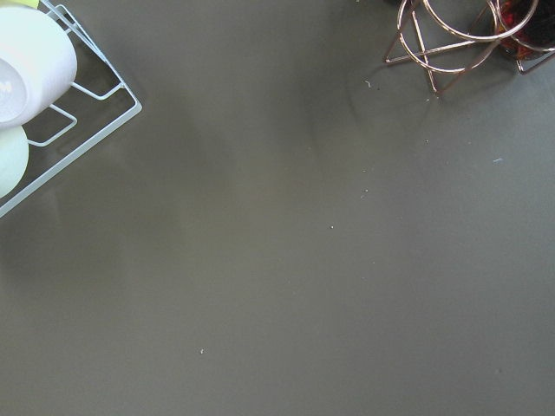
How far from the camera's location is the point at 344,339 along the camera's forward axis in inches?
15.26

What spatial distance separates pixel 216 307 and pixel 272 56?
10.00 inches

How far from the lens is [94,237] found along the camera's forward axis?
396mm

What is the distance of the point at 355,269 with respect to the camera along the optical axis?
391 millimetres

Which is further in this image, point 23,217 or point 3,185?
point 23,217

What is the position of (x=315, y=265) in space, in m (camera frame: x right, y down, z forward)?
(0.036, 0.054, 0.392)

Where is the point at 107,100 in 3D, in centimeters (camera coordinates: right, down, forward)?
(-16.9, -11.0, 40.2)

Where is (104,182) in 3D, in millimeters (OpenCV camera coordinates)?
(-171, -28, 399)

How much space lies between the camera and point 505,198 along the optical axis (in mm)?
392

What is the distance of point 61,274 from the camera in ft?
1.293

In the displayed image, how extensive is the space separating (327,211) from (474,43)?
22.5 cm

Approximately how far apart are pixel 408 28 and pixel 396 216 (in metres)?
0.190

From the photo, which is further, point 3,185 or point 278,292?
point 278,292

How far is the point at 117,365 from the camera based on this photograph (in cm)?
38.8

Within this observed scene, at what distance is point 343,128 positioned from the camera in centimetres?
39.9

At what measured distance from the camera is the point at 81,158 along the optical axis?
0.401m

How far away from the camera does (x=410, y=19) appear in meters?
0.406

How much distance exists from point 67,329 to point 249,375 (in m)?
0.182

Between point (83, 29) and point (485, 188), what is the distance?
430 millimetres

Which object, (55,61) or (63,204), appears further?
(63,204)

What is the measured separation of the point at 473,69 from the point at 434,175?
0.114m
